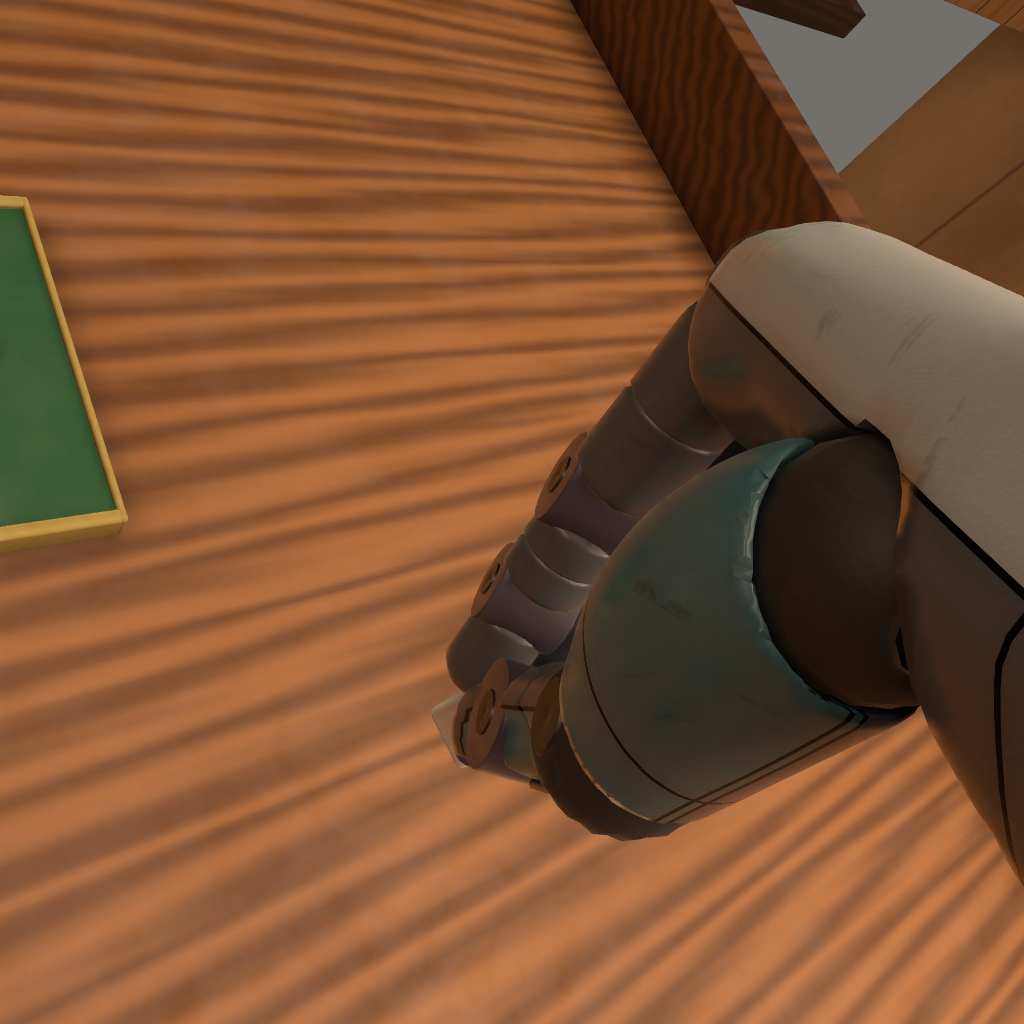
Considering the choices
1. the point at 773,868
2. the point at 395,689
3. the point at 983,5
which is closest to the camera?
the point at 395,689

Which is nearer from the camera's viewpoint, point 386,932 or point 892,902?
point 386,932

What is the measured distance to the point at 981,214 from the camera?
232.9 centimetres

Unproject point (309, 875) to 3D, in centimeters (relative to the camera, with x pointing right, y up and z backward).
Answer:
(-9.1, -16.4, -40.8)

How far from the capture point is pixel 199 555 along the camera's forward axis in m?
0.449

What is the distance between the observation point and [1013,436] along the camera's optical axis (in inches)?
3.20

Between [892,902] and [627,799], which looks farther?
[892,902]

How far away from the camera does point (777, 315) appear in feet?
0.402

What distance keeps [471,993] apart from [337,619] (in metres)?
0.190

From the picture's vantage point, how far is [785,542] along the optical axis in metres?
0.095

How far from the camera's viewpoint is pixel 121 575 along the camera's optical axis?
0.424 metres

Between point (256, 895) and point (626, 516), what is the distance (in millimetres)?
298

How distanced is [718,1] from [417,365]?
48.2cm

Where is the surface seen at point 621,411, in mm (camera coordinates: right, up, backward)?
(21, 19, -173)

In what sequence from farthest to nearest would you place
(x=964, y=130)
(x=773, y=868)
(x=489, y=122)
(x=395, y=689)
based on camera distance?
1. (x=964, y=130)
2. (x=489, y=122)
3. (x=773, y=868)
4. (x=395, y=689)

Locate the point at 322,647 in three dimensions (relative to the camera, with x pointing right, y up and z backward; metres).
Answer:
(-0.096, -0.069, -0.461)

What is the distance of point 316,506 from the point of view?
1.628 feet

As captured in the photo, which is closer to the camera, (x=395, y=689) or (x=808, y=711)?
(x=808, y=711)

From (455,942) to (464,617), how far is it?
167 millimetres

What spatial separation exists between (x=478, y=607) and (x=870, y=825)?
1.678 feet

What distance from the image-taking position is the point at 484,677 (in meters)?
0.192

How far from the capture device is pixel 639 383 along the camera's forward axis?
170 millimetres

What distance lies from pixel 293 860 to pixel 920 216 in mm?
2553
